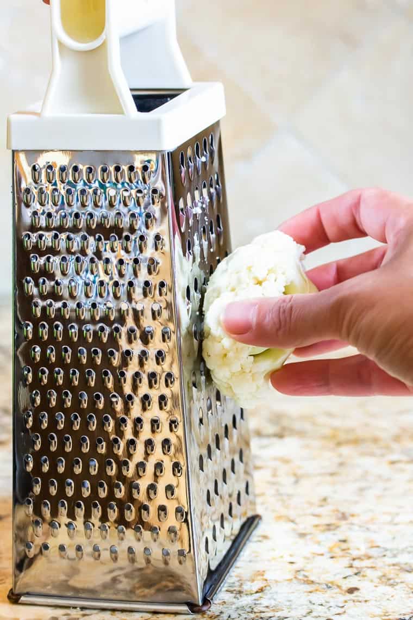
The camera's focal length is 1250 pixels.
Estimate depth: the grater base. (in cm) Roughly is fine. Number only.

56

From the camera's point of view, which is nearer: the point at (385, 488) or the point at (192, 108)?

point at (192, 108)

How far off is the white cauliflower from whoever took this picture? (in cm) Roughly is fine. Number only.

55

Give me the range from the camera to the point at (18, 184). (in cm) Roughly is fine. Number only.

54

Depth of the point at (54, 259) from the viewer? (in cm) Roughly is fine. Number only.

54

